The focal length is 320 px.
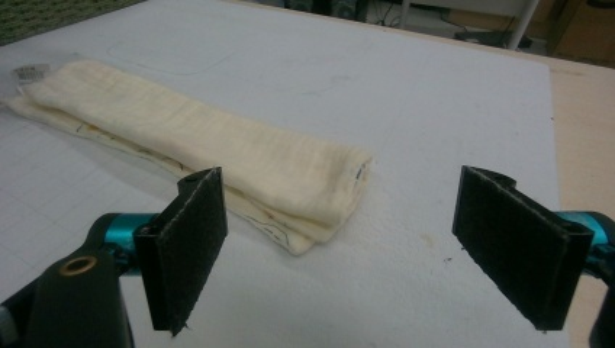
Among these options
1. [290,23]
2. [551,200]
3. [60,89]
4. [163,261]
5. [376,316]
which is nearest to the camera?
[163,261]

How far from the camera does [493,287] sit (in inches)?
6.45

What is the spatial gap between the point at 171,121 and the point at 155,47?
0.652 ft

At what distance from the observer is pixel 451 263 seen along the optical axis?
174mm

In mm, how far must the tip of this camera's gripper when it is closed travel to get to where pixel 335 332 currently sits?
77

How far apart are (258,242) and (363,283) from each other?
2.45 inches

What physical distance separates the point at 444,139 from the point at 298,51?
0.21m

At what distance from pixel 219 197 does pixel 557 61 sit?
0.44 metres

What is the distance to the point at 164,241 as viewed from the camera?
0.212 ft

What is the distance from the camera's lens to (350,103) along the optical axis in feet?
0.95

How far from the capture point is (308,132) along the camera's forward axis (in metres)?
0.26

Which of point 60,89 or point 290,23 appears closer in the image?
point 60,89

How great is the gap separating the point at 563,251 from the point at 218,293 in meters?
0.14

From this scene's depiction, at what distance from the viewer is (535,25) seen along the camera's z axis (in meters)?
1.94

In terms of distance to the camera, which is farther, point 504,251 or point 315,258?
point 315,258

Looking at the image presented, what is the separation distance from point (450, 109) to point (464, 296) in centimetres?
18.2

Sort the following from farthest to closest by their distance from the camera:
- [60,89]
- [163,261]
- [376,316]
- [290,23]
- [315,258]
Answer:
1. [290,23]
2. [60,89]
3. [315,258]
4. [376,316]
5. [163,261]

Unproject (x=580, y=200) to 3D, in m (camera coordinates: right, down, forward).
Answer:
(0.185, 0.018, 0.211)

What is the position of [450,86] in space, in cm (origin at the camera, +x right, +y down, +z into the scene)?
(14.5, -8.8, 31.7)

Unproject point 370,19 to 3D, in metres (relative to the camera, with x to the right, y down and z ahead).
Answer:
(0.448, -1.087, 2.215)

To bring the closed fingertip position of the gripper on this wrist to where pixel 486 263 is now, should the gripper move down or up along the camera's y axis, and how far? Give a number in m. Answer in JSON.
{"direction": "down", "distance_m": 0.018}

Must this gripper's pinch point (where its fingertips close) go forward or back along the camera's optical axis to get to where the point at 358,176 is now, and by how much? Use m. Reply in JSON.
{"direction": "forward", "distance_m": 0.071}

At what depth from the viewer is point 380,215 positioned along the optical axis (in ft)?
0.65

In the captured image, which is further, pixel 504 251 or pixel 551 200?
pixel 551 200

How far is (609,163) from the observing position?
0.784 ft

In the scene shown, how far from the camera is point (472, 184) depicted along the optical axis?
9.2 cm

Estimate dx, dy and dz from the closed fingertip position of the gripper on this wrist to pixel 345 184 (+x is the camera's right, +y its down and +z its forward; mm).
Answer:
(13, 0, 64)
